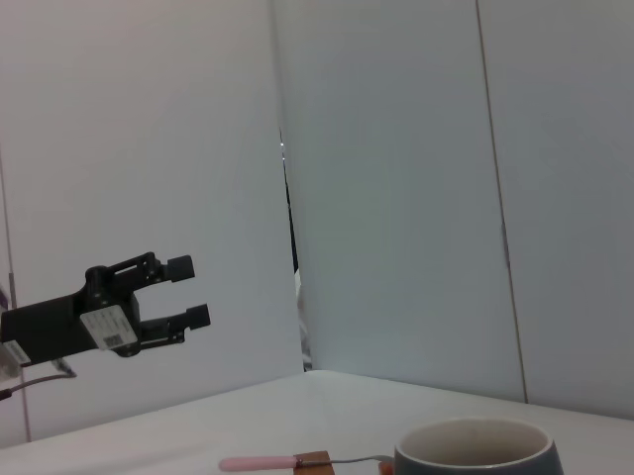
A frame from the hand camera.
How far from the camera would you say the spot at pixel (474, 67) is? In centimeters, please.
69 centimeters
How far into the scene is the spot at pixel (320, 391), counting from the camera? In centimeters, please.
82 centimeters
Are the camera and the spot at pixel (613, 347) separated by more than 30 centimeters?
Yes
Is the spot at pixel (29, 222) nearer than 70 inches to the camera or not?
Yes
